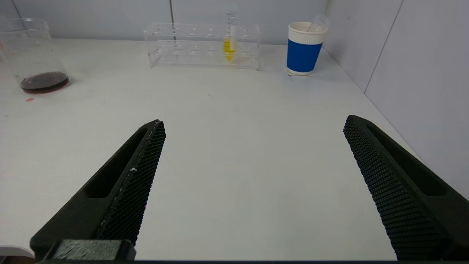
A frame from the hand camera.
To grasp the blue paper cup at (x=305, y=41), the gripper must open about 2.5 inches.
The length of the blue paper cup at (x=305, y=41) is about 4.3 inches.
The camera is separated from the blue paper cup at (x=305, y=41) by 17.9 inches.
